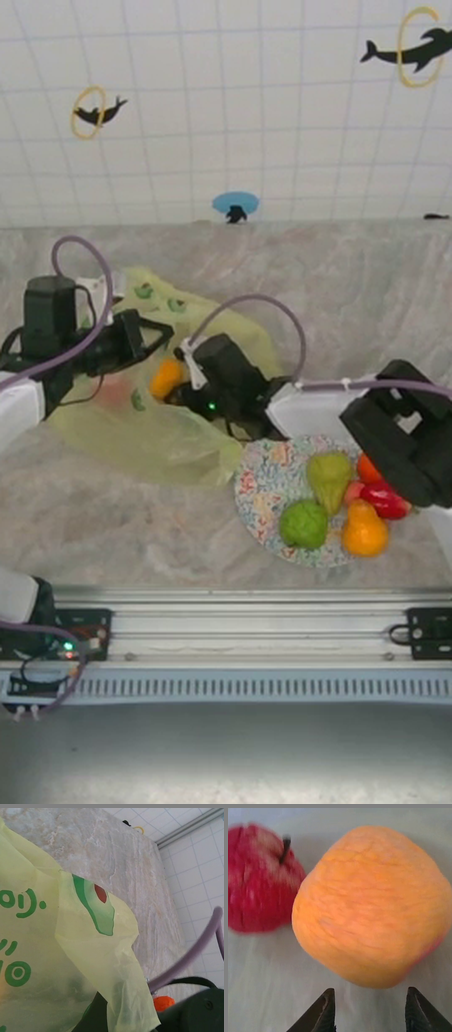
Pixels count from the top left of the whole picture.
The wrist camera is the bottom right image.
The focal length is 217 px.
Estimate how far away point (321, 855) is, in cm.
16.9
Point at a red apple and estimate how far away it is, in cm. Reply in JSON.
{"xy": [243, 879], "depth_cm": 11.0}
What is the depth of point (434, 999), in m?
0.103
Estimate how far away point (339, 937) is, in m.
0.080
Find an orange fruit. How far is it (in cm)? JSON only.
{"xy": [373, 906], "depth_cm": 8.0}
